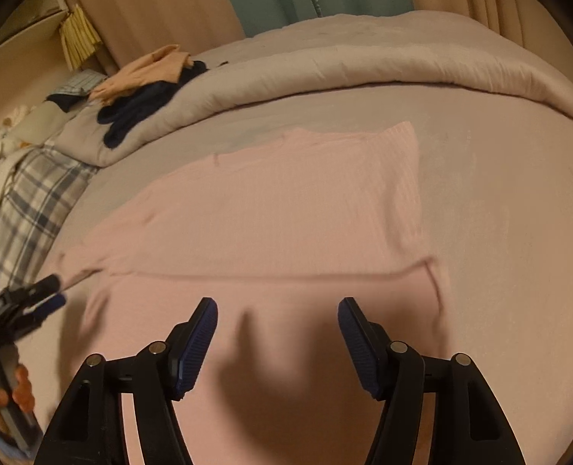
Operator: is pixel (92, 230) more distant from the lens than pixel (131, 400)
Reply YES or NO.
Robot: YES
Operator: Tell me the distance between the camera and pixel (299, 122). Answer in a sentence.
Robot: I'd say 27.5 centimetres.
Operator: Depth-wise, how much farther is pixel (367, 59) than pixel (275, 227)? Answer in a sentence.
Robot: The gap is 8.1 centimetres.
Operator: If you measured straight from pixel (367, 59) to pixel (275, 227) with a ruler, what would you get? Tell me briefly.
Robot: Estimated: 28.8 centimetres.
Operator: I want to know how far pixel (299, 122) is from pixel (324, 275). Answer in a sentence.
Robot: It's about 21.4 centimetres.
